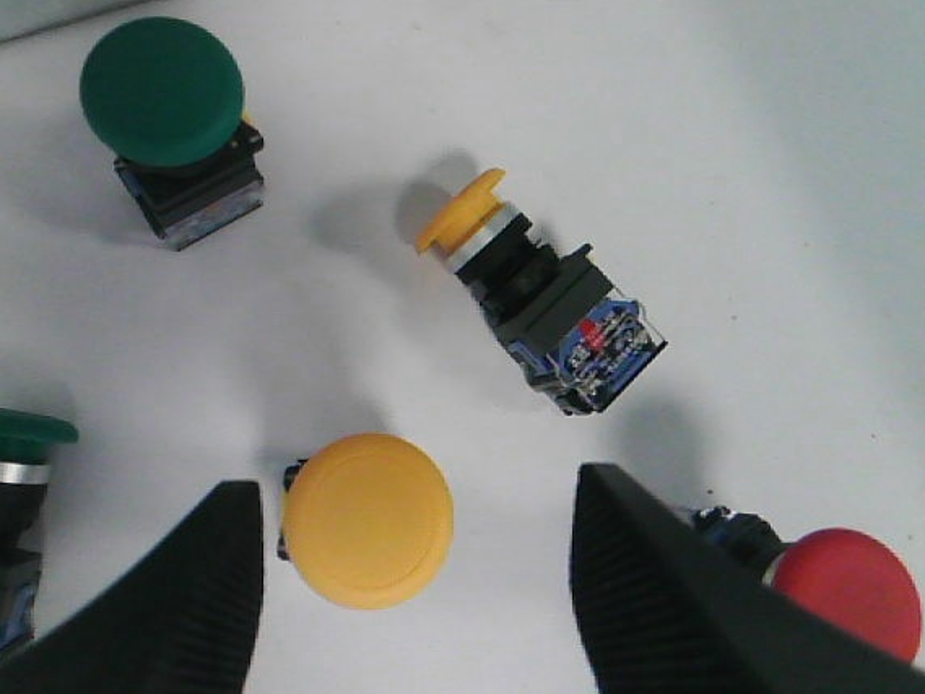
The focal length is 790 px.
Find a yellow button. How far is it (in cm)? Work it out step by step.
Pixel: (369, 519)
Opposite edges: (368, 434), (368, 608)
Apparent size = 608 - 434 = 174 px
True size: about 3.8 cm
Distance from the camera = focal length * true size / apparent size = 790 * 3.8 / 174 = 17.3 cm
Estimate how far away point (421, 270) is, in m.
0.269
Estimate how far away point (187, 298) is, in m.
0.256
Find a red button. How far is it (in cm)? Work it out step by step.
Pixel: (839, 572)
Opposite edges: (790, 547), (920, 617)
Apparent size = sqrt((920 - 790)^2 + (617 - 547)^2) = 148 px
True size: about 3.6 cm
Distance from the camera = focal length * true size / apparent size = 790 * 3.6 / 148 = 19.2 cm
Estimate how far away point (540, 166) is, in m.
0.284
